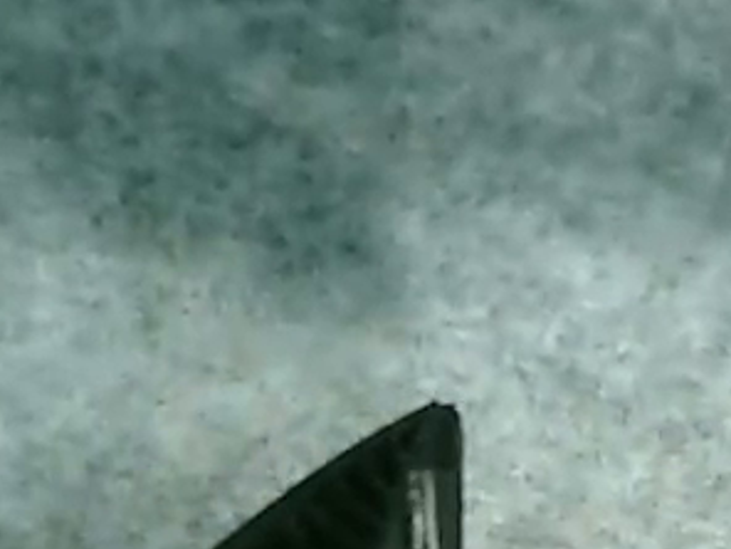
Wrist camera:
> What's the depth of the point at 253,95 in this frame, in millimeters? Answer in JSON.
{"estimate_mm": 118}
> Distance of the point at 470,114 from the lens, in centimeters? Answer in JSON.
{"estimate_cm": 11.5}
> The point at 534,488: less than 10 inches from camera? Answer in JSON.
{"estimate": true}
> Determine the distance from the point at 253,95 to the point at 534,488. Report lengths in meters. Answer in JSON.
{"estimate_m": 0.059}
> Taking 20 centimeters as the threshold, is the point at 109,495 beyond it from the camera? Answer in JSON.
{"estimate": false}
